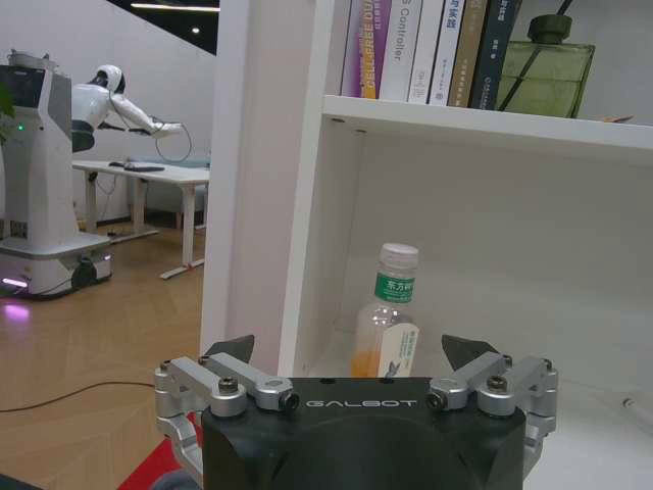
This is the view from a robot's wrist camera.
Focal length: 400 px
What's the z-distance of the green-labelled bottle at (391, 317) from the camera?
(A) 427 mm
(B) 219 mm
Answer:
(A)
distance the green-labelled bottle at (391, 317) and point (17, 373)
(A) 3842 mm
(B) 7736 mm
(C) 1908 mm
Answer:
(C)
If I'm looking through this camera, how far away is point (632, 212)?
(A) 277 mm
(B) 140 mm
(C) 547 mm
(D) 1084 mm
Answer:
(C)
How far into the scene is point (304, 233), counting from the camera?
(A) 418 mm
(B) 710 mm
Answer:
(A)
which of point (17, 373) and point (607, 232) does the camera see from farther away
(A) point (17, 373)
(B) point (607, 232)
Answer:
(A)
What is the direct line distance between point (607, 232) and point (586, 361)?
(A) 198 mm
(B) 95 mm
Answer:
(A)
